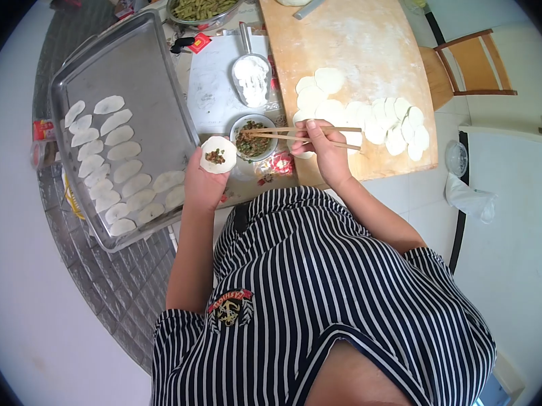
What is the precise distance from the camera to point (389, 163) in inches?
21.78

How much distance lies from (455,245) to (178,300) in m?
2.790

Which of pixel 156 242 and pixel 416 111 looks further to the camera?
pixel 156 242

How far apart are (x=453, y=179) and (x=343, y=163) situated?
6.302ft

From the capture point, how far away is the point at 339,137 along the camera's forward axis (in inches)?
13.29

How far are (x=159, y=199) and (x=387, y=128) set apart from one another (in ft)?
2.226

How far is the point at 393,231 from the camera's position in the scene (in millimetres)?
319

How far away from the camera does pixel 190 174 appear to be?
1.246 ft

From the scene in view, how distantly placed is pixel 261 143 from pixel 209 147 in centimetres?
14.9

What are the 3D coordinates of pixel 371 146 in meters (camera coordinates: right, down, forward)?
(0.280, -0.160, 0.521)

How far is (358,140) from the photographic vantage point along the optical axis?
20.46 inches

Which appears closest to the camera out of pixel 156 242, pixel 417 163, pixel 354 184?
pixel 354 184

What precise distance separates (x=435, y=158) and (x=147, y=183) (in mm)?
927

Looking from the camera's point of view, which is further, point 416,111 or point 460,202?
point 460,202

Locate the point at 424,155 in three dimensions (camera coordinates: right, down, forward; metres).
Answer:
(0.523, -0.167, 0.553)

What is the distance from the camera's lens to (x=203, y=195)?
0.378 m

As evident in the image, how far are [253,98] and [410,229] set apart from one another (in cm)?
48.5

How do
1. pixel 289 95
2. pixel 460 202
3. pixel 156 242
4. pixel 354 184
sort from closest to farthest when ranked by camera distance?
pixel 354 184 → pixel 289 95 → pixel 156 242 → pixel 460 202

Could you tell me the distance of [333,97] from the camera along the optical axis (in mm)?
483

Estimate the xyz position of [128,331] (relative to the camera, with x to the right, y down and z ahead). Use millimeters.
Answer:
(-592, 524, 580)

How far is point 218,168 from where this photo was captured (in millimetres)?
419

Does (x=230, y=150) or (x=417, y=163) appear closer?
(x=230, y=150)

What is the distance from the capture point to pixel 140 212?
498mm
